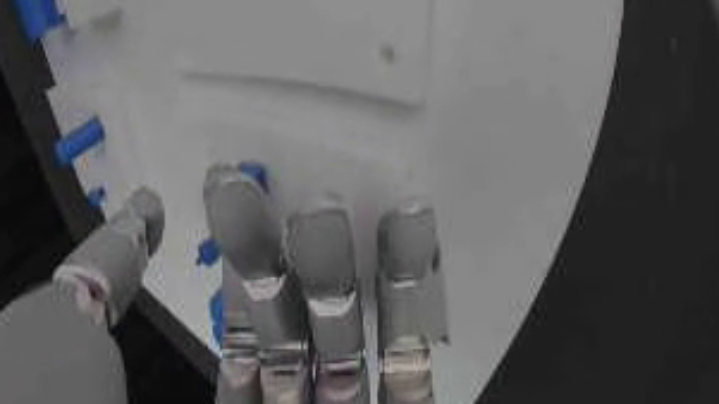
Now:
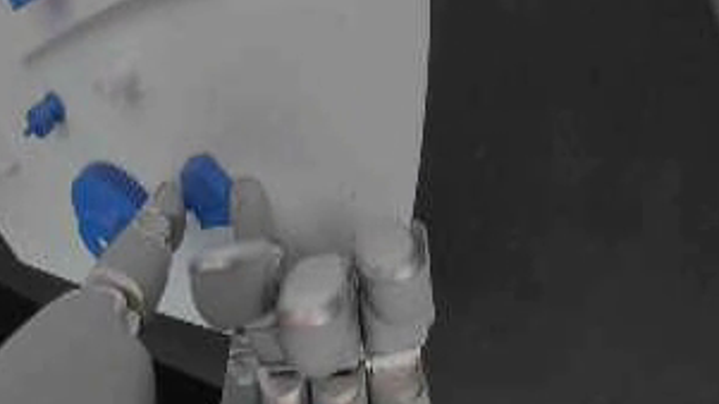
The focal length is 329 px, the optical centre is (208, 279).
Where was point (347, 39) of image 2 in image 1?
[444, 361]
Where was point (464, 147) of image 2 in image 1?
out of view
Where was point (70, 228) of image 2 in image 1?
[195, 296]
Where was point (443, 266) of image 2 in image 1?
out of view
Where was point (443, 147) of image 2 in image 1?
out of view
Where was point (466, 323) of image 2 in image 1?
out of view
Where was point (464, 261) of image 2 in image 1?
out of view
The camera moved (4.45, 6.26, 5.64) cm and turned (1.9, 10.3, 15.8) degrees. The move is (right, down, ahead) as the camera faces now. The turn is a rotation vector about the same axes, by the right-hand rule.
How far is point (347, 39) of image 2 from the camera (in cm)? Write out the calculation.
In image 1: (444, 361)
Lens distortion: too large to triangulate
Depth ≈ 8.0 cm
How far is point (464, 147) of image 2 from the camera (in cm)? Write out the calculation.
In image 1: out of view, so can't triangulate
Depth ≈ 8.6 cm
